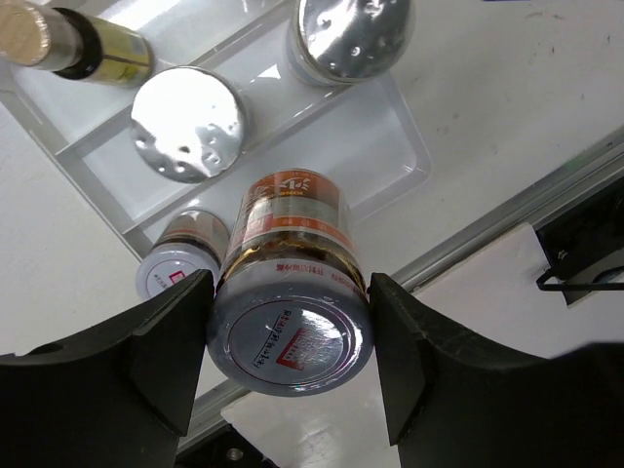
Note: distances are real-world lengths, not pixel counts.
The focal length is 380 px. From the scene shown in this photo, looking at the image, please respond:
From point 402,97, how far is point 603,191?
0.787 feet

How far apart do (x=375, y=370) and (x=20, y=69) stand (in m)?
0.448

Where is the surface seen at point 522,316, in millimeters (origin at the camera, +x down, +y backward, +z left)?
(90, -436, -250)

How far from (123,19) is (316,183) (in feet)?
0.787

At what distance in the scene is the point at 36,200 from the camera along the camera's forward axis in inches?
13.87

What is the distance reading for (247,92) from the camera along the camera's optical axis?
32.8 centimetres

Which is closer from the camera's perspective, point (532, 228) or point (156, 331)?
point (156, 331)

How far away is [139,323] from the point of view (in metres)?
0.092

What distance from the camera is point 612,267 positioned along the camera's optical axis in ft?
1.383

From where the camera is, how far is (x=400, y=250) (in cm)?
40.0

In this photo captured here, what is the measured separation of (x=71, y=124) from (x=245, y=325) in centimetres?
29.4

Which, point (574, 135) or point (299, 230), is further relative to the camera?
point (574, 135)

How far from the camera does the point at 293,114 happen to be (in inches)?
13.33

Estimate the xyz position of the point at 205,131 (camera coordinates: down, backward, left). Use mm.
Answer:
(-54, -194, 50)

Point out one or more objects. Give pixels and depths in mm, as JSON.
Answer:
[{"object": "white tray", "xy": [384, 146], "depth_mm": 357}, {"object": "tan cap", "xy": [68, 44], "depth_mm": 188}]

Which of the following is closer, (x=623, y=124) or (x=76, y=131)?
(x=76, y=131)

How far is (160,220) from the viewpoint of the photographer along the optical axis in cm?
36.1

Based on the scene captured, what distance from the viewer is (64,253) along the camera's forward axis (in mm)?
372
